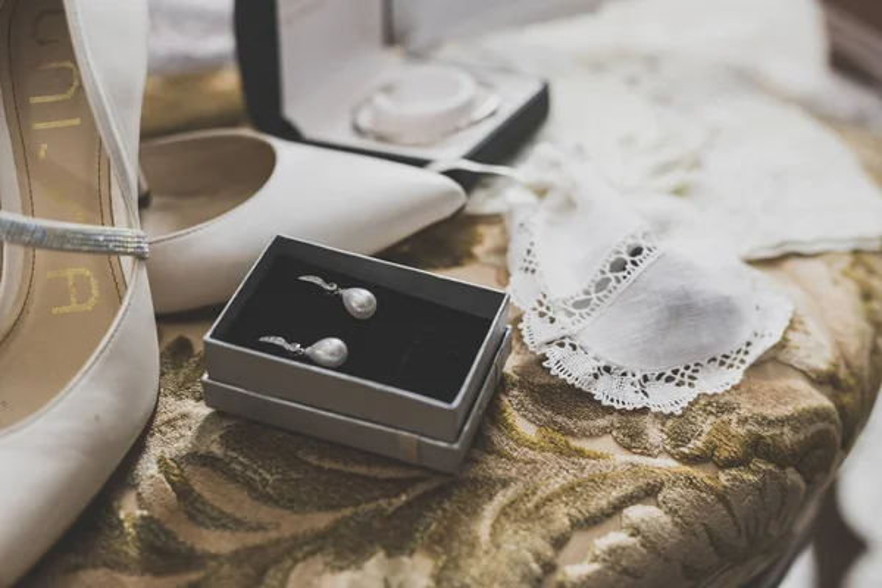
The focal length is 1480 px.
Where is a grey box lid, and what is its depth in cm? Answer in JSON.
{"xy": [362, 428], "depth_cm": 40.8}
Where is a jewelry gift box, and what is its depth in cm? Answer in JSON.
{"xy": [385, 355], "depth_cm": 42.6}
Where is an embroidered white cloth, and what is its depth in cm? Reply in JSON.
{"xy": [632, 296], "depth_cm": 45.0}
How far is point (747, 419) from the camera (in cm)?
43.8
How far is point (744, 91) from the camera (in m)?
0.598
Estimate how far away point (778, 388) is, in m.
0.449
